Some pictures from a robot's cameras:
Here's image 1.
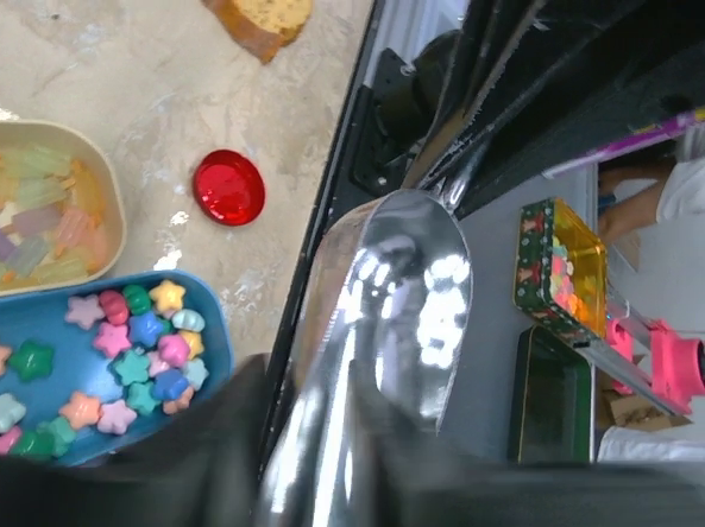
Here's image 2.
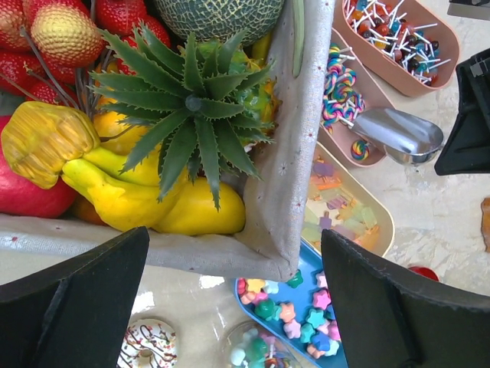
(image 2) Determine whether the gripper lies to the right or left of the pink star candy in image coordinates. left
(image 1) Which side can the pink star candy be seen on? left
